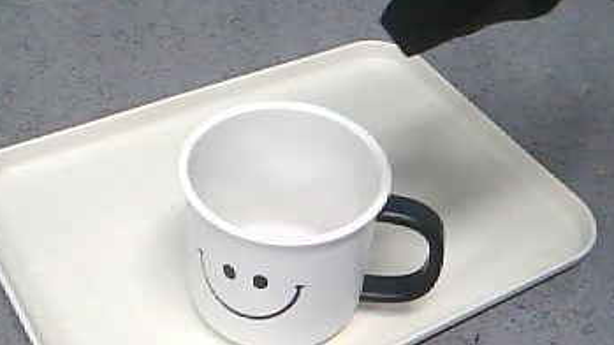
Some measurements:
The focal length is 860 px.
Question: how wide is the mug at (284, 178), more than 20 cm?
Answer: No

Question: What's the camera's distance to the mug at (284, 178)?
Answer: That's 44.0 cm.

